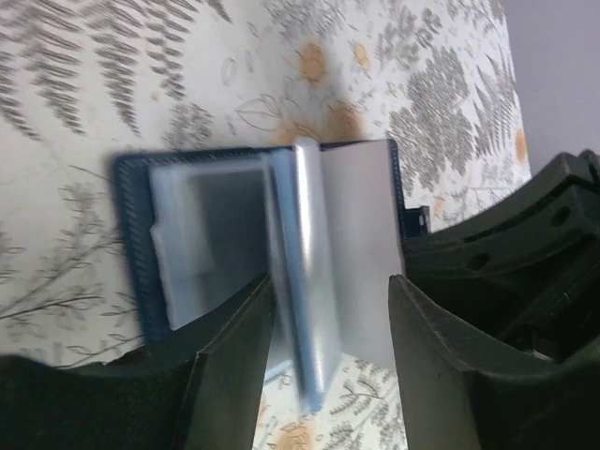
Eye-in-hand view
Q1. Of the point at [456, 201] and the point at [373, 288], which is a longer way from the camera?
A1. Comparing the point at [456, 201] with the point at [373, 288], the object at greater depth is the point at [456, 201].

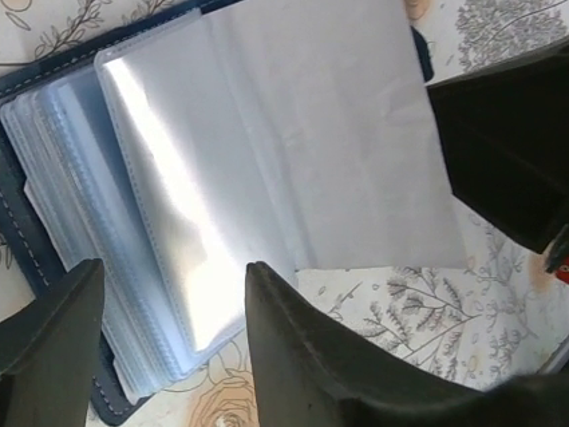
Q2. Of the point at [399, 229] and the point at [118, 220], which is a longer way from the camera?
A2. Comparing the point at [399, 229] with the point at [118, 220], the object at greater depth is the point at [399, 229].

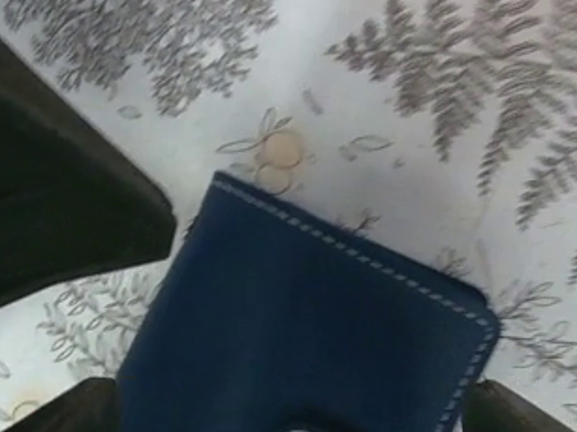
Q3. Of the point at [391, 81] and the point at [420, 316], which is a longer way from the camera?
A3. Comparing the point at [391, 81] with the point at [420, 316], the object at greater depth is the point at [391, 81].

